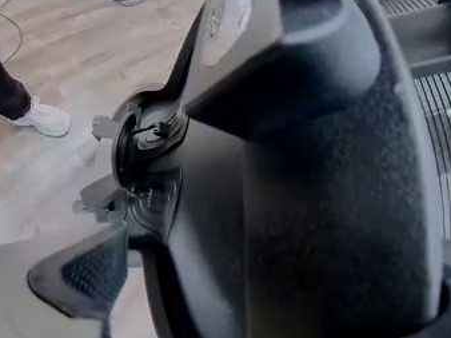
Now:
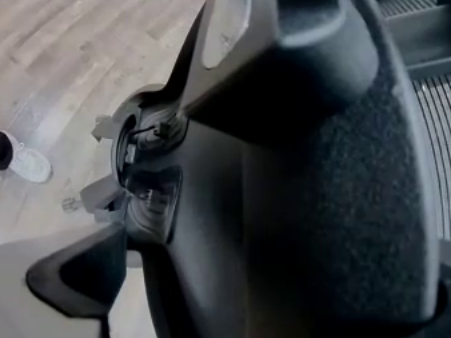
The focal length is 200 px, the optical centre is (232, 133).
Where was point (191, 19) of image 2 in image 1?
hidden
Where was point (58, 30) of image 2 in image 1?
[160, 65]
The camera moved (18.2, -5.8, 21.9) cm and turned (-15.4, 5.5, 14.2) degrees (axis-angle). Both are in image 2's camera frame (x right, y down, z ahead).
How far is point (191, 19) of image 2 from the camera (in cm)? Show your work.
Same point in image 1: hidden, so can't triangulate
Depth by eye ≈ 131.7 cm
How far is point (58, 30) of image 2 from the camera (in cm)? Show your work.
Same point in image 1: (160, 65)
Lens distortion: too large to triangulate
Depth by eye ≈ 69.3 cm
